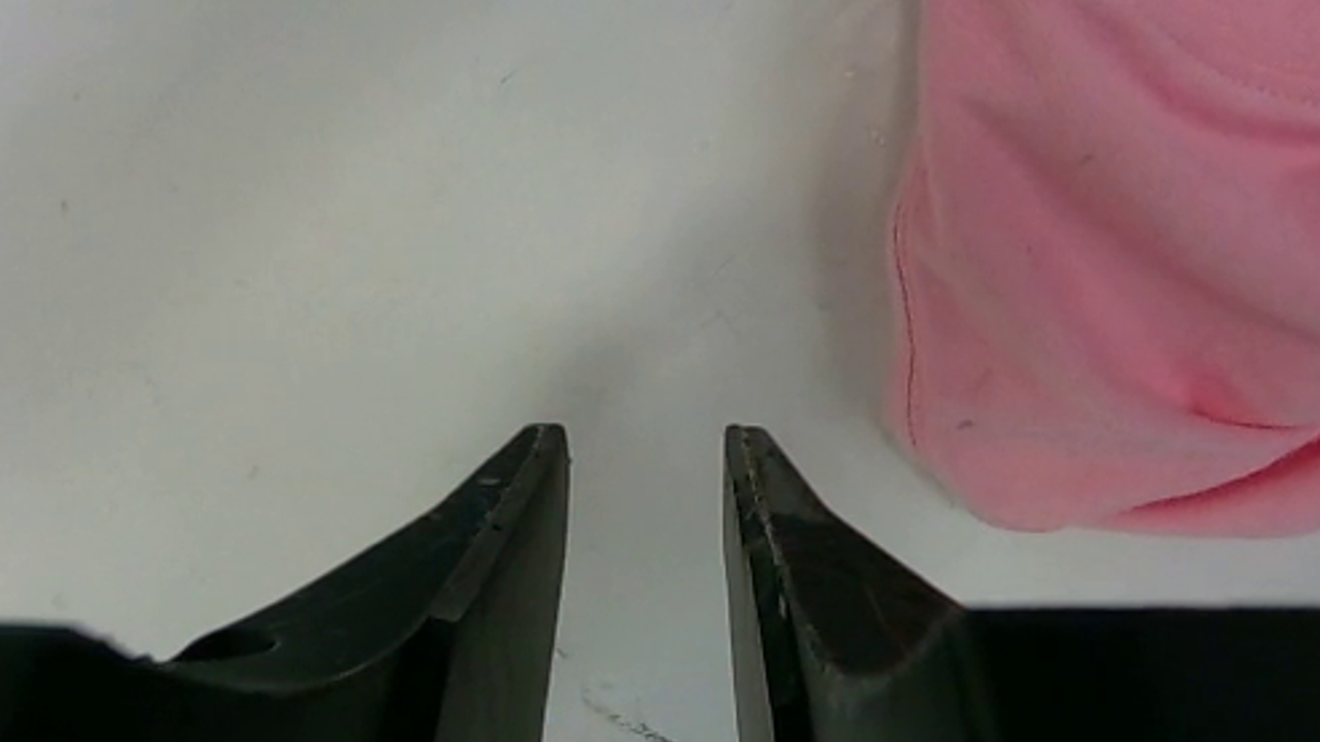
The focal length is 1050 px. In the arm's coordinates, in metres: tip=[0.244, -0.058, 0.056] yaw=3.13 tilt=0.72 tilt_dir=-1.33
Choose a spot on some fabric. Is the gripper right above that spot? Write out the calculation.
Fabric: at (1211, 231)
Where the gripper would land: (712, 359)
Gap right in the image ≈ 0.077 m
Gap up in the image ≈ 0.032 m
Image right, in the arm's axes = (cos(yaw), sin(yaw)) = (cos(3.13), sin(3.13)) = (-1.000, 0.012)
Image up, in the arm's axes = (-sin(yaw), cos(yaw)) = (-0.012, -1.000)
Move = gap right * image right + gap up * image up = 0.077 * (-1.000, 0.012) + 0.032 * (-0.012, -1.000) = (-0.077, -0.031) m
Goal = tip + move = (0.244, -0.058) + (-0.077, -0.031) = (0.167, -0.089) m
Distance to move = sqrt((-0.077)^2 + (-0.031)^2) = 0.083 m
Lined up (within 0.02 m)? 0.083 >= 0.02, so no
